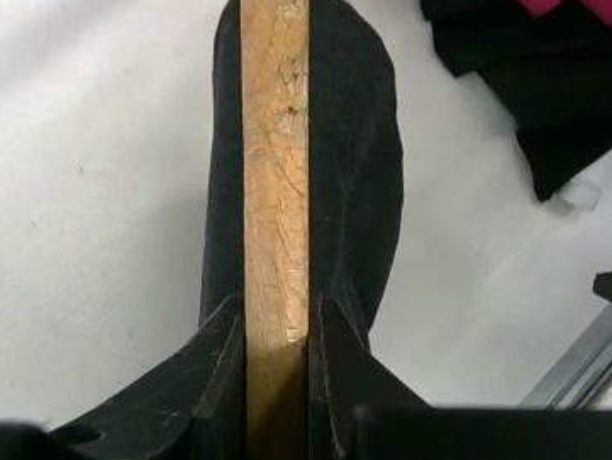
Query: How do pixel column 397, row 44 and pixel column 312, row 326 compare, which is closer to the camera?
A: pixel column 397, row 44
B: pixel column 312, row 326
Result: B
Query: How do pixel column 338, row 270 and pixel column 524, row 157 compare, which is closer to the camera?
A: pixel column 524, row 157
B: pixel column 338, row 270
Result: B
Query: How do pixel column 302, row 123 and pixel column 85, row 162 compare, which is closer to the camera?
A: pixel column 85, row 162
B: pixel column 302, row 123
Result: B
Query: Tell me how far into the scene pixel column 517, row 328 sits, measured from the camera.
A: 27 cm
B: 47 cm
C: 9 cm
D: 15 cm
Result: B
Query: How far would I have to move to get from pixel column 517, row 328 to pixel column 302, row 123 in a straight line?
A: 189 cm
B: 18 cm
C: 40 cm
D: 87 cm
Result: C
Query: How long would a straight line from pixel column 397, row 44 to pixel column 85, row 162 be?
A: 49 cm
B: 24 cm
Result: B
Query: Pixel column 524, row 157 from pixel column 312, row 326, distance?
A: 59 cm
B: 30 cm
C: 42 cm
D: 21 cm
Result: C
